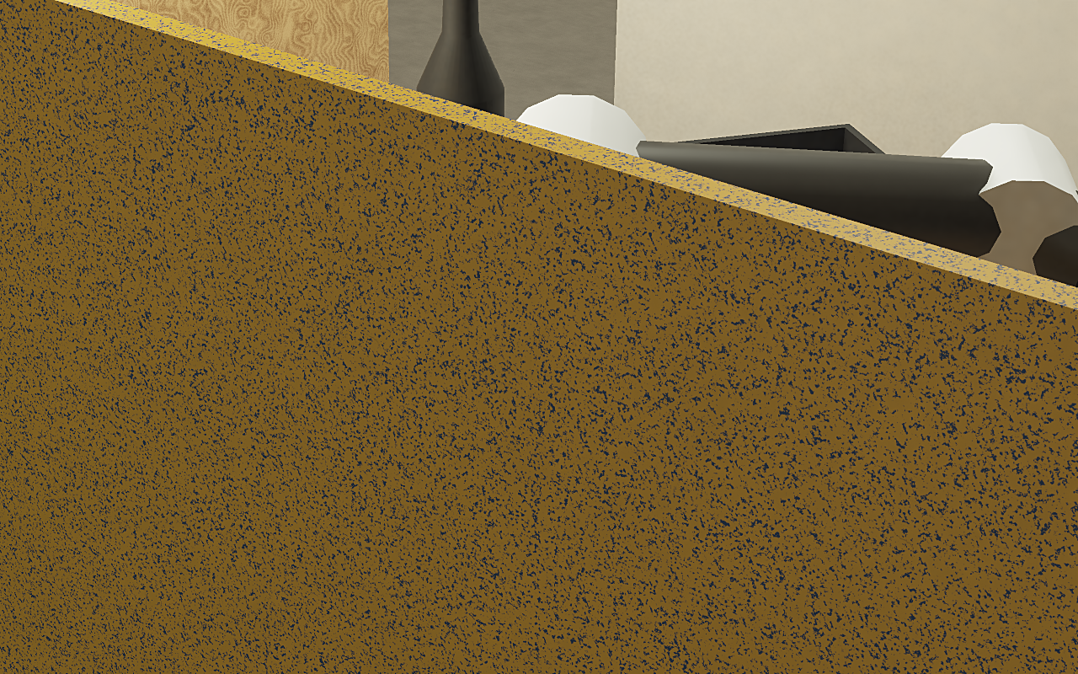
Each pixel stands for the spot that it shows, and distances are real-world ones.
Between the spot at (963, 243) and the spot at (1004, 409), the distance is 0.47m.
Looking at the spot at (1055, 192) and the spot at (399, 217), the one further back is the spot at (1055, 192).
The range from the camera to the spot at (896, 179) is 1.39m.
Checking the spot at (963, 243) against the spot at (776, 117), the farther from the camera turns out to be the spot at (776, 117).
